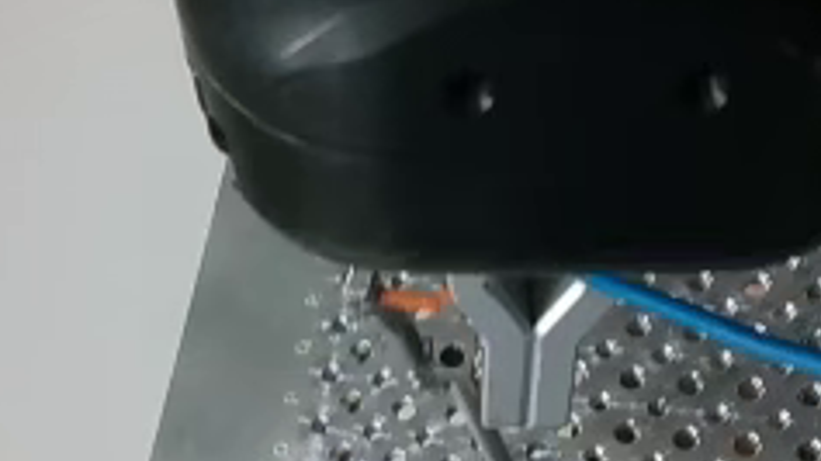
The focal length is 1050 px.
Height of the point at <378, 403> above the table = 0.0 centimeters
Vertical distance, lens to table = 35.7 centimeters
